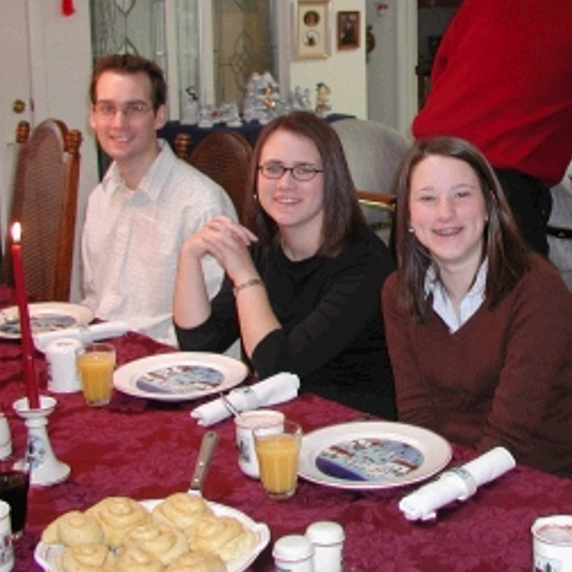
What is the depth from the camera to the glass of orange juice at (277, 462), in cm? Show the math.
Edges: (286, 425), (286, 499)
Physical size across the line of sight ≈ 10.2 cm
Size in pixels = 499 − 425 = 74 px
Focal length ≈ 1200 px
Depth = focal length × physical size / size in pixels = 1200 × 10.2 / 74 = 165.4 cm
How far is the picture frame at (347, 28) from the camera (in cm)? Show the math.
Edges: (349, 10), (349, 51)
Physical size across the line of sight ≈ 24.4 cm
Size in pixels = 51 − 10 = 41 px
Depth = focal length × physical size / size in pixels = 1200 × 24.4 / 41 = 714.1 cm
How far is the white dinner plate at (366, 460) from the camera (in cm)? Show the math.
Edges: (299, 455), (452, 455)
Physical size across the line of sight ≈ 22.8 cm
Size in pixels = 452 − 299 = 153 px
Depth = focal length × physical size / size in pixels = 1200 × 22.8 / 153 = 178.8 cm
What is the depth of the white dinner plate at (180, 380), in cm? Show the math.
Edges: (113, 377), (247, 377)
Physical size across the line of sight ≈ 24.3 cm
Size in pixels = 247 − 113 = 134 px
Depth = focal length × physical size / size in pixels = 1200 × 24.3 / 134 = 217.6 cm
